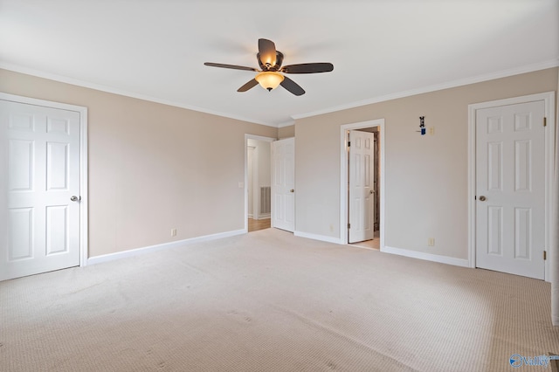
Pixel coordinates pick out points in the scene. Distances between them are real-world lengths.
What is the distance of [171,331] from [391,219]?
3.49 m

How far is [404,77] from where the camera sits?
11.3ft

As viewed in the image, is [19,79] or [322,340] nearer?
[322,340]

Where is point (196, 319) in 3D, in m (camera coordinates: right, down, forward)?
(-0.72, 1.16, 2.29)

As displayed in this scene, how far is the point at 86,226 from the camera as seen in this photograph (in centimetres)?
364

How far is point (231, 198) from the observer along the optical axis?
548 centimetres

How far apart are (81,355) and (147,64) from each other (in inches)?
112

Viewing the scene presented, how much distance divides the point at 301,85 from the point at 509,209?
3.10 meters

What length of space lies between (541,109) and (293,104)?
327cm

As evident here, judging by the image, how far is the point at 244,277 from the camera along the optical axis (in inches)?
128

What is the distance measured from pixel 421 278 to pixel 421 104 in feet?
8.14

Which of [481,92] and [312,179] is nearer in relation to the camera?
[481,92]

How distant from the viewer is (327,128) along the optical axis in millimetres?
5047

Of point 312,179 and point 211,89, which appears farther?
point 312,179

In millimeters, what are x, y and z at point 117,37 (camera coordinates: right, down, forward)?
(-1494, -1373, 2426)

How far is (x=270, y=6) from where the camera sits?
2.01 m

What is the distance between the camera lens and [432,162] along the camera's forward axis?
3.85 meters

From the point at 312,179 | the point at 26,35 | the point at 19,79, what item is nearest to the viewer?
the point at 26,35

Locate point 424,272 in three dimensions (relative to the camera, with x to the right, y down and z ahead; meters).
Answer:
(1.89, 1.12, 3.43)

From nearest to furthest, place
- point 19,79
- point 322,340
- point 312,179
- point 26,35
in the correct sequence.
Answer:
point 322,340
point 26,35
point 19,79
point 312,179

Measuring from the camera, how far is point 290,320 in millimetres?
2275

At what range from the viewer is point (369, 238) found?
5.18m

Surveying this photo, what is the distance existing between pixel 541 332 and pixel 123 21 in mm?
4181
